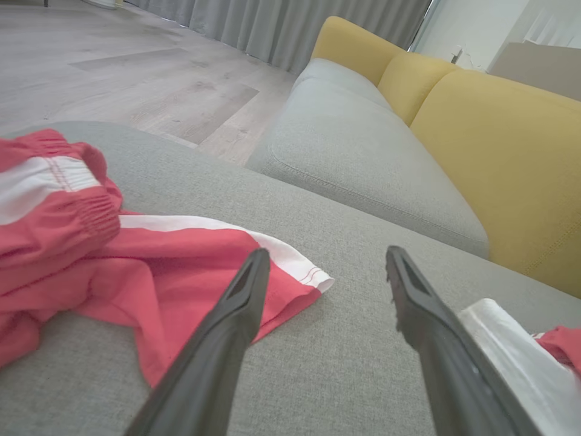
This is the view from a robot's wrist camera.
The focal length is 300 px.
From the lens, pixel <442, 66> is about 146.3 centimeters away.
Comparing how far pixel <213, 193> and the red shorts near <29, 241> are from the camera, the nearer is the red shorts near <29, 241>.
The camera's distance to pixel <188, 260> comes out to 20.7 centimeters.
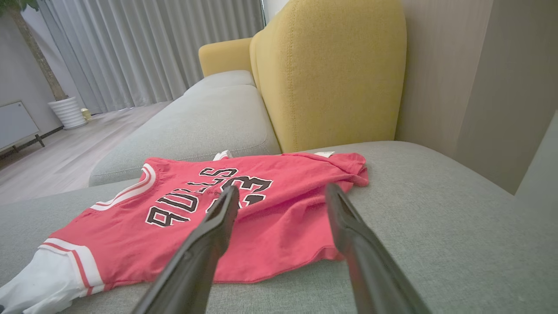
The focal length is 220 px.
From the lens, pixel <215, 34> is about 310.9 centimeters away.
Comparing how far the yellow cushion near <326, 74> and the garment near <270, 227> are from the camera, the nearer is the garment.
The camera's distance to pixel <96, 189> comes out to 41.7 centimeters.
